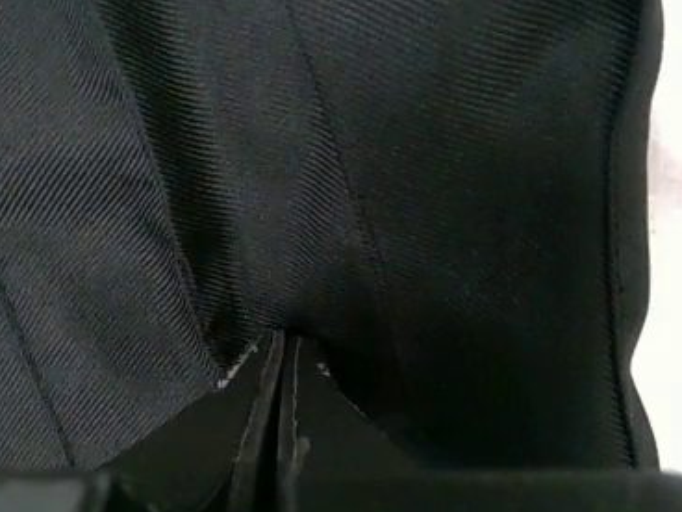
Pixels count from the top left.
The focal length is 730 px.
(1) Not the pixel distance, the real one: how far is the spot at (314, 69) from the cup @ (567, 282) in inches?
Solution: The camera can't see the cup from here.
